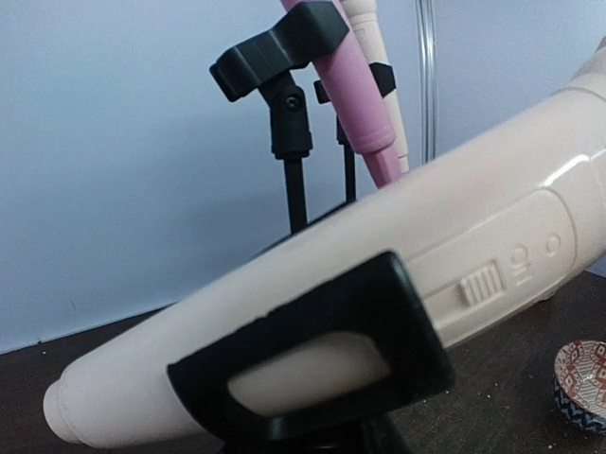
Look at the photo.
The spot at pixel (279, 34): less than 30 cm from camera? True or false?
true

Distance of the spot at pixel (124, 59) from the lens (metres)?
0.385

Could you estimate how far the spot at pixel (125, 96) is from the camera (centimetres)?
40.4

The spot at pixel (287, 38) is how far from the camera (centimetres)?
15.5

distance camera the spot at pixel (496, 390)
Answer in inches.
11.0

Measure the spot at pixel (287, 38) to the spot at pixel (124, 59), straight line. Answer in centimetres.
39.6

